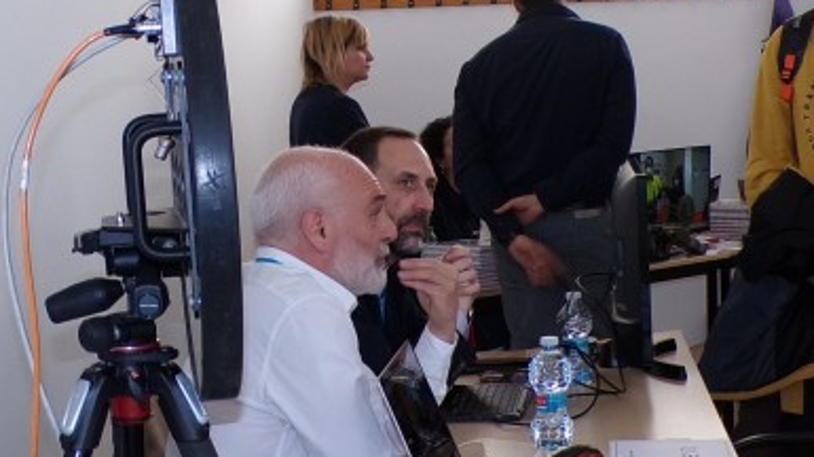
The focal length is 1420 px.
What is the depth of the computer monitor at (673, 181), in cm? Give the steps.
Edges: (631, 165), (712, 165)
Physical span: about 29.8 cm
Span in the image = 712 - 631 = 81 px
Distance from the camera = focal length * physical span / span in the image = 1420 * 29.8 / 81 = 522.4 cm
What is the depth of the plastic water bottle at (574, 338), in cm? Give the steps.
Edges: (572, 287), (586, 390)
Physical span: about 21.6 cm
Span in the image = sqrt((586 - 572)^2 + (390 - 287)^2) = 104 px
Distance from the camera = focal length * physical span / span in the image = 1420 * 21.6 / 104 = 294.9 cm
